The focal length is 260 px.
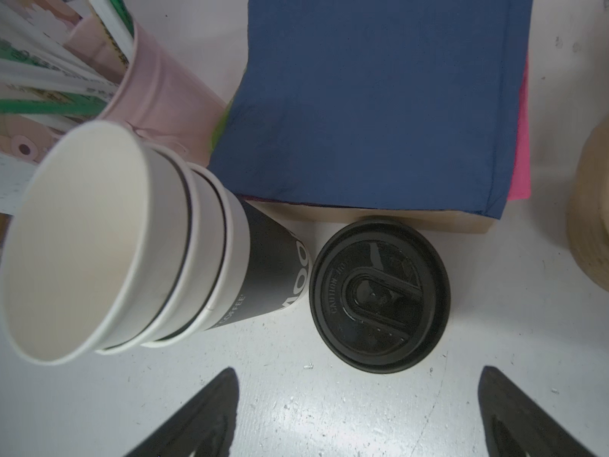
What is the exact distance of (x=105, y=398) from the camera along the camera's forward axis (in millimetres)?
284

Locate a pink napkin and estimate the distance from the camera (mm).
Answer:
(522, 157), 119 mm

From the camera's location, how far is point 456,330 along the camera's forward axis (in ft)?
0.529

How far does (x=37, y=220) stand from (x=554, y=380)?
278mm

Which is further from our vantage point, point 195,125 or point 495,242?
point 195,125

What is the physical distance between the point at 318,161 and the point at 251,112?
7.2 cm

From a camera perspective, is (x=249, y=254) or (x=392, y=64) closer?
(x=249, y=254)

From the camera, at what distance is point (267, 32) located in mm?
217

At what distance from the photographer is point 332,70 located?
183 mm

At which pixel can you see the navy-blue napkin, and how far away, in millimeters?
(375,99), 163 millimeters

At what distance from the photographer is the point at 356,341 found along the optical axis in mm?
146

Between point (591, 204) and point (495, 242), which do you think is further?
point (495, 242)

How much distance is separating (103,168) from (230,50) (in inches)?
10.70

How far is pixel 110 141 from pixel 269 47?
0.153 metres

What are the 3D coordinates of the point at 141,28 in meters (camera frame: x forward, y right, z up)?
(0.193, -0.108, 0.125)

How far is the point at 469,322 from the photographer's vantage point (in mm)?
159

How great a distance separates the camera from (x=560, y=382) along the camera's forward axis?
0.431ft

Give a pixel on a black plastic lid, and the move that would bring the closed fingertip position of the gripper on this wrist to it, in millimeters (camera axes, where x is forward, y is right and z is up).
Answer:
(380, 294), offset (56, 28, 16)

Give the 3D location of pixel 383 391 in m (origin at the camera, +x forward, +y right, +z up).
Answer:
(0.173, 0.057, -0.109)

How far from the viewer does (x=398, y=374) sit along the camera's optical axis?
0.563ft
